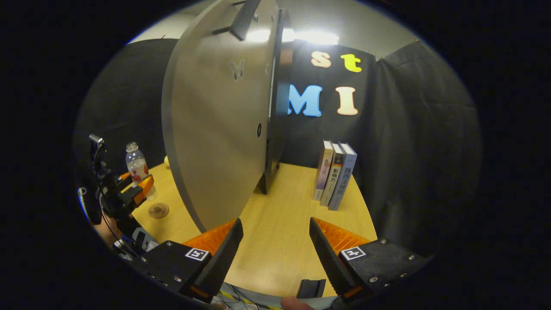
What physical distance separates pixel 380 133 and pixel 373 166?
0.791ft

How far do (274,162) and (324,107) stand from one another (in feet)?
2.008

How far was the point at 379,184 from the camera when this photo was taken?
64.1 centimetres

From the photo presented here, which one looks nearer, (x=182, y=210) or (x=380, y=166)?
(x=182, y=210)

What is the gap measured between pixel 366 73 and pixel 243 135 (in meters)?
1.183

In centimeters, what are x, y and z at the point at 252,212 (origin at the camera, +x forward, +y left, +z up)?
(39.6, 7.3, -19.2)

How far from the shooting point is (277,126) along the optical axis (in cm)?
47.2

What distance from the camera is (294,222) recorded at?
367mm

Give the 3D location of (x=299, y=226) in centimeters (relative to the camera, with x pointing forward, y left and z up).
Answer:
(35.2, -6.9, -22.5)

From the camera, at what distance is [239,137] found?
0.219m

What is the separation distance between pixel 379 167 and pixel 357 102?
1.739 ft

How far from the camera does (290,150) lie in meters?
0.925

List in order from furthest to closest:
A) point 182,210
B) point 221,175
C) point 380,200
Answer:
point 380,200
point 182,210
point 221,175

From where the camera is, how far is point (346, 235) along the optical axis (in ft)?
0.291

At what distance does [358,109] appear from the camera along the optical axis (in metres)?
0.776

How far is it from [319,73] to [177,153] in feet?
3.586

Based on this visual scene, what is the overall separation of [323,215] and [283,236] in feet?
0.534

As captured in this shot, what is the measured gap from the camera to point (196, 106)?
10.1cm

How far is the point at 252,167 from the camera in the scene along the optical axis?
319 millimetres

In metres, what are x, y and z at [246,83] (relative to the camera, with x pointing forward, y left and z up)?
(0.195, 0.050, 0.143)

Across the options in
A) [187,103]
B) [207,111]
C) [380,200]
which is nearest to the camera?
[187,103]

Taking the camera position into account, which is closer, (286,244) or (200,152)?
(200,152)

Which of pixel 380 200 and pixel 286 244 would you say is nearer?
pixel 286 244
